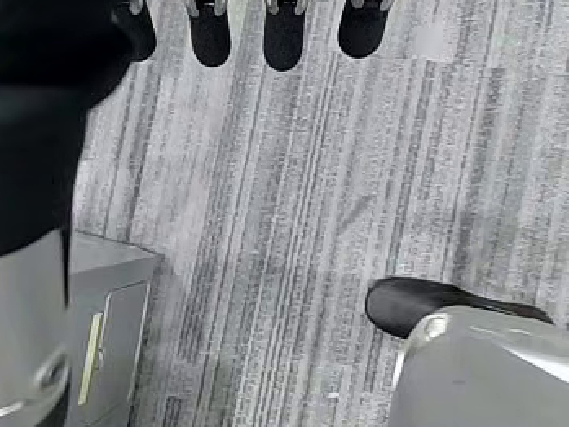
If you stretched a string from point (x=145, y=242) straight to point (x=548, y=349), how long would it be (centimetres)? 48.2 cm
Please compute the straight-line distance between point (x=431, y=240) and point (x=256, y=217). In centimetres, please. 20.2 cm
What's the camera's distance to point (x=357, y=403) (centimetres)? 61.3 cm
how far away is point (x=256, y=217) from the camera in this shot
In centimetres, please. 63.5 cm
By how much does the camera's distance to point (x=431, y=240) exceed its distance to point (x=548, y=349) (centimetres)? 27.7 cm
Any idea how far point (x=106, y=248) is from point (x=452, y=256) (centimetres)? 39.8 cm
